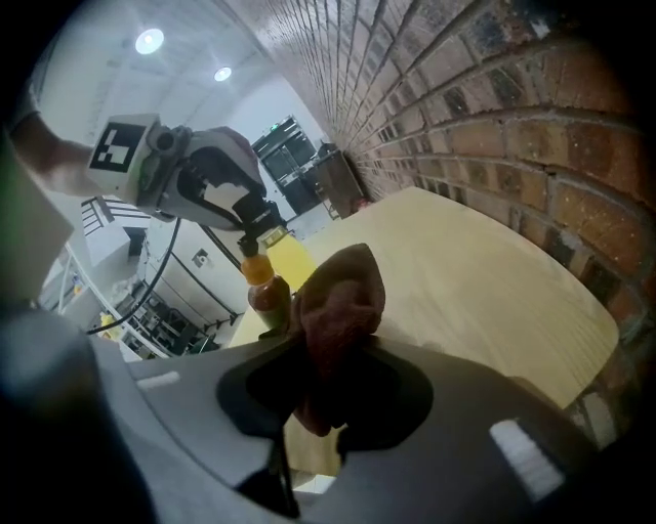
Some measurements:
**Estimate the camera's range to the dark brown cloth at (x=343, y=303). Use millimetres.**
Approx. 96 millimetres.

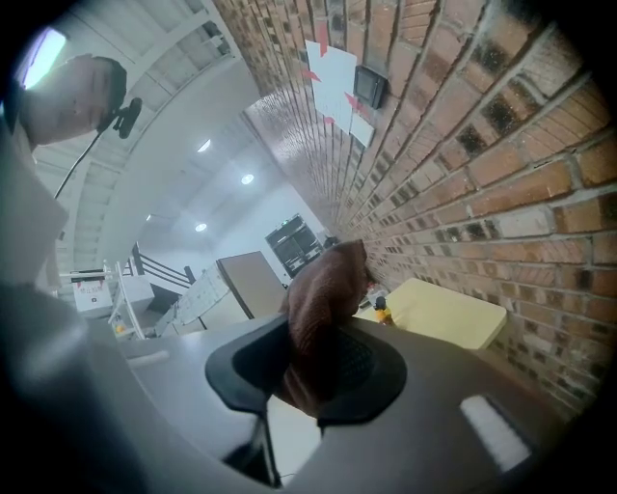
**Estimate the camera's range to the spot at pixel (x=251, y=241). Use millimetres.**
Approx. 5758 millimetres.

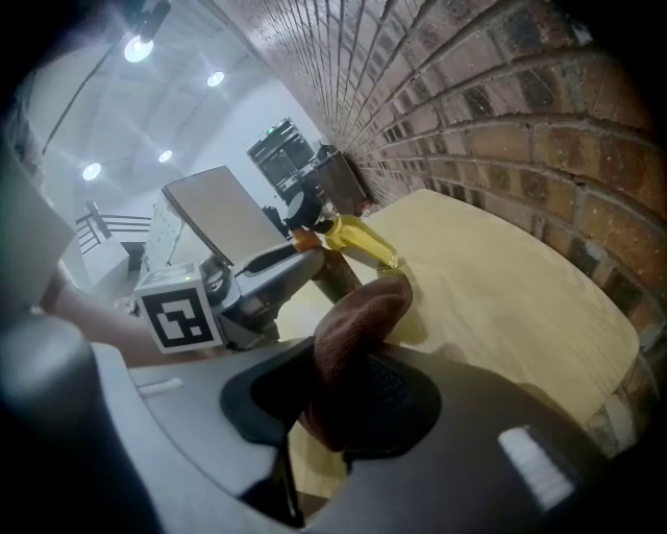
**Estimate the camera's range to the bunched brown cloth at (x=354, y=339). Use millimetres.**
Approx. 85 millimetres.

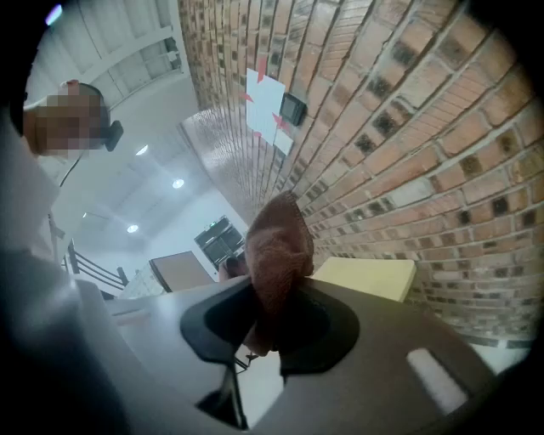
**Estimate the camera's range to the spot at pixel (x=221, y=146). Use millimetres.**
Approx. 1244 millimetres.

